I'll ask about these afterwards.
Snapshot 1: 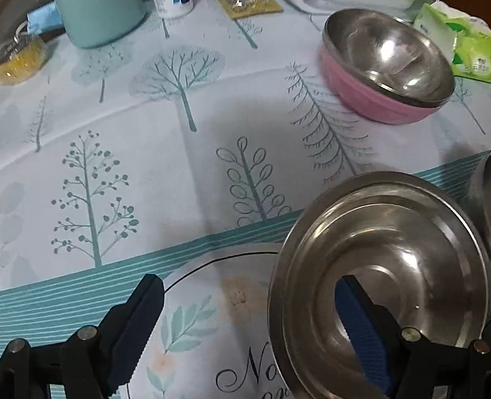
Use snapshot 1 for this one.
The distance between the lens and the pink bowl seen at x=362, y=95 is eighteen centimetres.
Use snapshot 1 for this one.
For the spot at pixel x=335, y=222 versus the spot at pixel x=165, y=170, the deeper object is the spot at pixel x=165, y=170.
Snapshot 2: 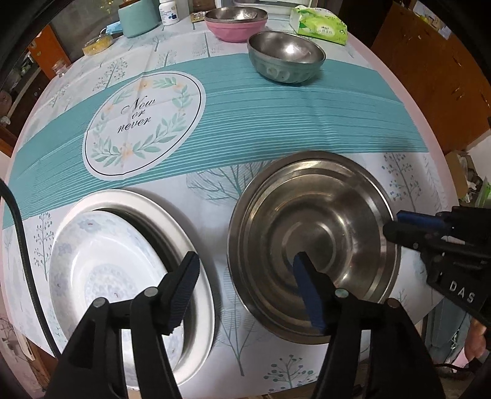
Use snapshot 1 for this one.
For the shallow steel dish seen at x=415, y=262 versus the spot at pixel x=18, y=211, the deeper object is the spot at pixel x=18, y=211.
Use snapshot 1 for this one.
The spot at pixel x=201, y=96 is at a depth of twenty-three centimetres.
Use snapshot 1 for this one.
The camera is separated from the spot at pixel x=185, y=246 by eighteen centimetres.
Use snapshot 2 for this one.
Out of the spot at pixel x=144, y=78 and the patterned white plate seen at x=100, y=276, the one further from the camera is the spot at pixel x=144, y=78.
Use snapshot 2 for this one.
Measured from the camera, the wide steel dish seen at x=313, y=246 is sixteen centimetres away.
